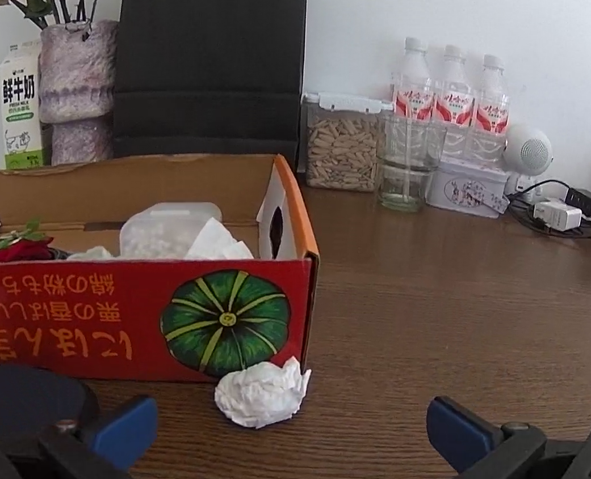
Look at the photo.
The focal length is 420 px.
Does the spot at pixel x=172, y=87 lie beyond 1100 mm of the camera? Nope
is the camera less than 1000 mm away from the spot at pixel x=399, y=47 Yep
From where this photo was taken, how far away is the spot at pixel x=150, y=93? Answer in mm. Leave out the unit. 523
